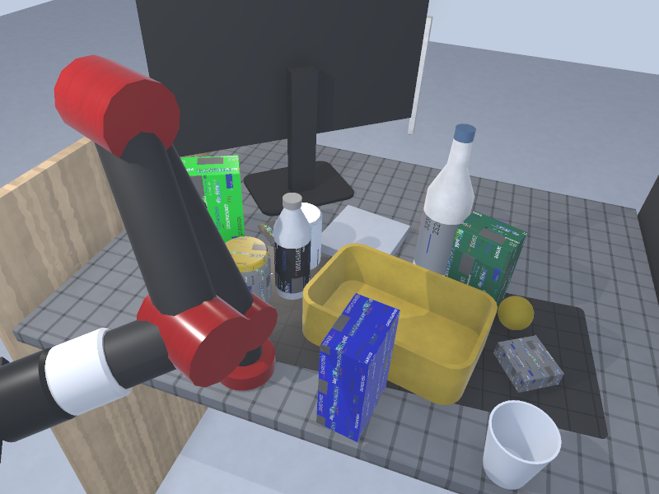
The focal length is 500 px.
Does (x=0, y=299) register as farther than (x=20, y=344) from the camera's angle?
No

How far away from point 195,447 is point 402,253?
0.989 meters

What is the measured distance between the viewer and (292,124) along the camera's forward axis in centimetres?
101.9

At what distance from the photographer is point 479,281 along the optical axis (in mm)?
804

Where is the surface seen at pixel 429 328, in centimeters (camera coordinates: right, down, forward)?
(16.6, 13.6, 83.6)

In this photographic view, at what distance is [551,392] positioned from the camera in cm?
75.3

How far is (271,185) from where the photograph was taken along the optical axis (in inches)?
45.06

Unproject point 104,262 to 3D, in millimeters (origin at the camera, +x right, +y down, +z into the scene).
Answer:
(-417, 28, 934)

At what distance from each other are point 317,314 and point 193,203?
319 mm

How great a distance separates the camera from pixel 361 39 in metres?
1.001

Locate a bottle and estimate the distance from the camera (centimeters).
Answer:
(292, 249), 80.7 centimeters

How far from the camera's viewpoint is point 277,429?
0.712 metres

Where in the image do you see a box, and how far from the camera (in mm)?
[528,364], 756 mm

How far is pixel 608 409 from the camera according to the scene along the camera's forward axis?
0.734 meters

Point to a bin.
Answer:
[423,323]

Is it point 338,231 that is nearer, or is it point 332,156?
point 338,231

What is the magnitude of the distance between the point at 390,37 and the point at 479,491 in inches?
32.86

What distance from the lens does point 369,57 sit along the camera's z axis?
1033mm

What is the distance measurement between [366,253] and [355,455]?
33.2 centimetres

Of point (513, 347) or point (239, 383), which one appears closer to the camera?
point (239, 383)
